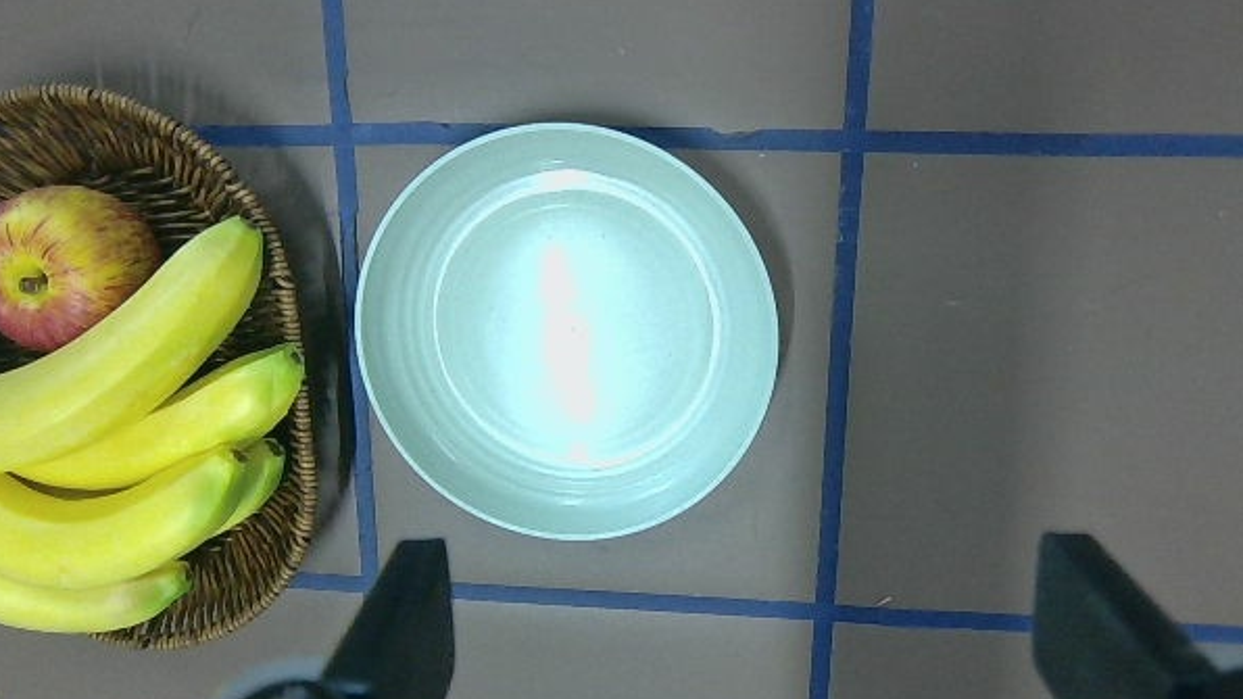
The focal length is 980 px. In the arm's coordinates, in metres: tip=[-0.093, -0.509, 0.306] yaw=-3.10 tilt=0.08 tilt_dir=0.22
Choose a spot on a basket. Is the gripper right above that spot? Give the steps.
Basket: pixel (188, 170)
Spot straight below the gripper: (759, 268)
Error right in the image ≈ -0.262 m
Error up in the image ≈ 0.046 m
Image right, in the arm's axes = (cos(yaw), sin(yaw)) = (cos(-3.10), sin(-3.10)) = (-0.999, -0.042)
Image up, in the arm's axes = (-sin(yaw), cos(yaw)) = (0.042, -0.999)
Move = error right × image right + error up × image up = -0.262 × (-0.999, -0.042) + 0.046 × (0.042, -0.999) = (0.264, -0.035) m
Goal = tip + move = (-0.093, -0.509) + (0.264, -0.035) = (0.171, -0.544) m
Distance to move = √(0.264² + (-0.035)²) = 0.266 m
Lined up (within 0.02 m)? 0.266 ≥ 0.02, so no
